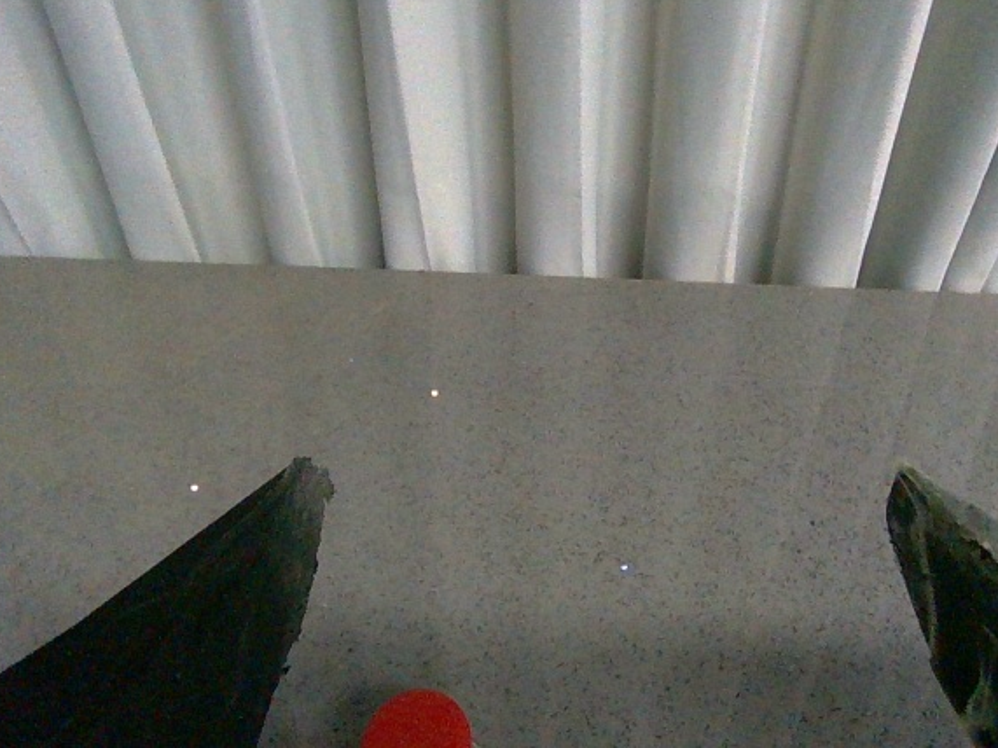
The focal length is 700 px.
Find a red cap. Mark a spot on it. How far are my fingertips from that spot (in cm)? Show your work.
Where the fingertips would meet: pixel (597, 485), depth ≈ 10.2 cm
Red cap: pixel (418, 724), depth ≈ 24.1 cm
Ahead = object depth - fingertip depth = 24.1 - 10.2 = 13.9 cm
Right of the fingertips ≈ -5.0 cm
Down from the fingertips ≈ 11.3 cm
Total distance = sqrt(ahead^2 + right^2 + down^2) = sqrt(13.9^2 + (-5.0)^2 + 11.3^2) = 18.6 cm
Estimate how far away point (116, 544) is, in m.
0.398
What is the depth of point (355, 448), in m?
0.472
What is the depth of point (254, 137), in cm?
63.6
